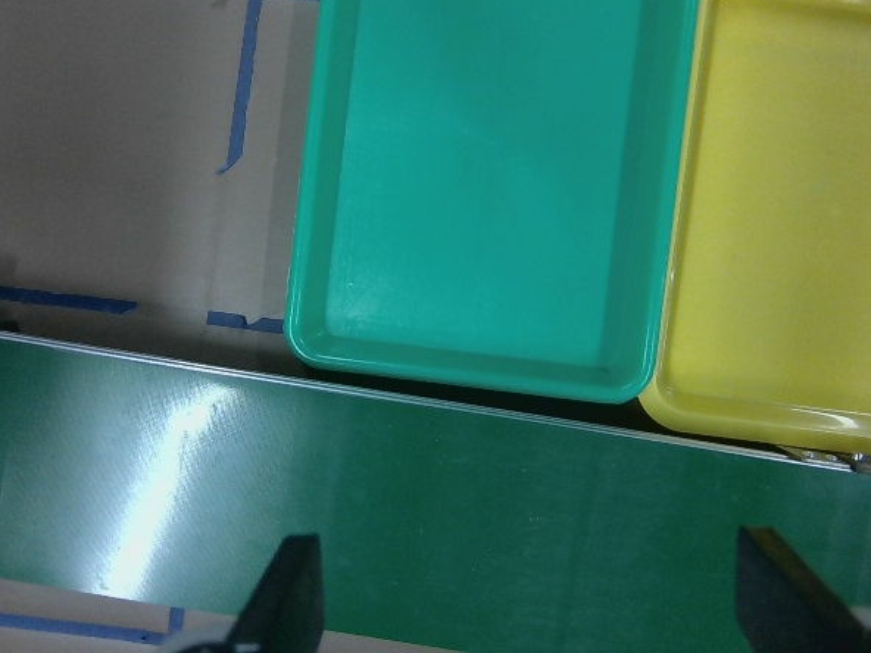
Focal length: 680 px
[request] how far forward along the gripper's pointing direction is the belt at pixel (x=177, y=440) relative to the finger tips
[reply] 0.255 meters
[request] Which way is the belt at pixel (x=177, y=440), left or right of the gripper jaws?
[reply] left
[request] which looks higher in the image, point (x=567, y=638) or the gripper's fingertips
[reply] the gripper's fingertips
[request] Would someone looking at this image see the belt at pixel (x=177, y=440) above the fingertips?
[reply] yes
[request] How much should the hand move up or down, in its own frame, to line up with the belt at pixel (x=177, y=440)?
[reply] down: 0.057 meters
